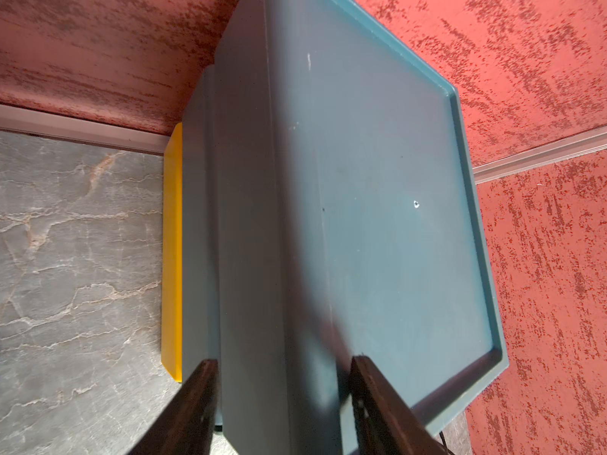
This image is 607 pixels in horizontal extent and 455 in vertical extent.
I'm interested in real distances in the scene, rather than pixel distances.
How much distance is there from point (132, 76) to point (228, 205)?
177 mm

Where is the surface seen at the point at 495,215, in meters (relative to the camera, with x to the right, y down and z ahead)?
(0.446, -0.026, 0.634)

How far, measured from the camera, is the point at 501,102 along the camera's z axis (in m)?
0.350

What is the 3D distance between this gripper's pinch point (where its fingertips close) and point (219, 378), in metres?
0.052

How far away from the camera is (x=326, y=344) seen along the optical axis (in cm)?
8.5

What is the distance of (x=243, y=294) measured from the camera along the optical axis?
11.0 cm

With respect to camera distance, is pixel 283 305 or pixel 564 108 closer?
pixel 283 305

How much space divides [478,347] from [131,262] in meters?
0.293

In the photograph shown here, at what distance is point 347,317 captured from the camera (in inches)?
3.91

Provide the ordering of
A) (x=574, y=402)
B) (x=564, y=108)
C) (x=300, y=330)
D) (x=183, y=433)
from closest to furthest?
1. (x=183, y=433)
2. (x=300, y=330)
3. (x=564, y=108)
4. (x=574, y=402)

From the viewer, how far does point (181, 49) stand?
0.192 m

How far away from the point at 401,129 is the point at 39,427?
33.0cm

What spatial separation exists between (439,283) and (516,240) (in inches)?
23.54

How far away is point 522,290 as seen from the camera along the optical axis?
60.0cm

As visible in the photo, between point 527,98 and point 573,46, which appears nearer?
point 573,46

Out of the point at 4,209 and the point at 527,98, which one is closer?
the point at 4,209

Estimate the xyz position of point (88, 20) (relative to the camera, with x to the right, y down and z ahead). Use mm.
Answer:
(-143, -129, 158)

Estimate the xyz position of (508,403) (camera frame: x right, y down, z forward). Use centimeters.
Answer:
(46.2, 37.5, 61.9)

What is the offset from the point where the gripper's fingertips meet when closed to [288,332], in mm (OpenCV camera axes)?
(2, -17, -11)

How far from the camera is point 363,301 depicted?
0.108 meters

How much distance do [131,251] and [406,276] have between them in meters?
0.247

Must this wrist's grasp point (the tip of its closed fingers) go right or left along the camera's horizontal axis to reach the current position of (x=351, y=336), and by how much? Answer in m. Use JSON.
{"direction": "right", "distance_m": 0.025}

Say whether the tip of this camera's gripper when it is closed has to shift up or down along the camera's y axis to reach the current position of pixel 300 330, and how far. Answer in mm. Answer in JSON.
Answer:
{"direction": "up", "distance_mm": 19}

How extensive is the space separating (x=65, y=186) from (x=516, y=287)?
2.654ft

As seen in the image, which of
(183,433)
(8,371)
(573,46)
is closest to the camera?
(183,433)

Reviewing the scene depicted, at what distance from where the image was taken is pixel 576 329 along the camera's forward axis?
0.541 m

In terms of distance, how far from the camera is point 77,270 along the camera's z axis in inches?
8.36
